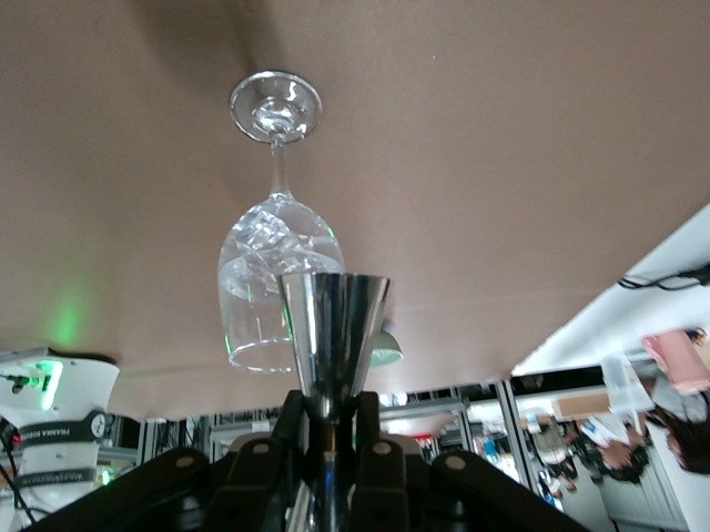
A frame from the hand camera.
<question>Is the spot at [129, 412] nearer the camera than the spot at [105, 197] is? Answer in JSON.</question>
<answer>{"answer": false}</answer>
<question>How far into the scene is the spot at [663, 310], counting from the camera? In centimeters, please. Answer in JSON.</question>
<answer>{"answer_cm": 96.6}</answer>
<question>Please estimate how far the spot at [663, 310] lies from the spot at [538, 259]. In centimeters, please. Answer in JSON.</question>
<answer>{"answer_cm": 55.2}</answer>
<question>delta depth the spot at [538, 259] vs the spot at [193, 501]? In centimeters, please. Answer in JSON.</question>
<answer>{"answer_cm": 52.5}</answer>
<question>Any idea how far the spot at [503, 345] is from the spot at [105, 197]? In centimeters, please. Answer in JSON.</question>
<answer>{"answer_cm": 91.6}</answer>
